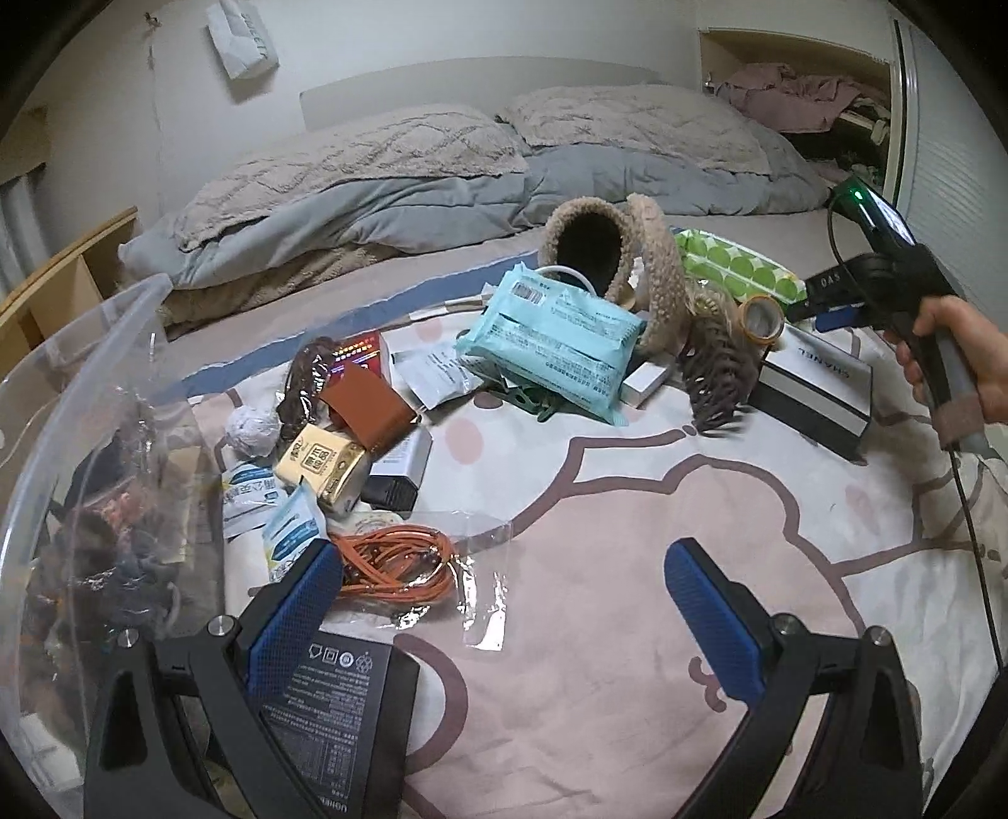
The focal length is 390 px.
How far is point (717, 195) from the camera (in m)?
0.668
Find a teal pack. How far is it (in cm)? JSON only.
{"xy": [547, 331], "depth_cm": 30.7}
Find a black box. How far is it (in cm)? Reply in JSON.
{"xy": [341, 721], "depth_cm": 12.9}
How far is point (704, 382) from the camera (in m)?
0.289
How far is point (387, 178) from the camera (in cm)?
54.3
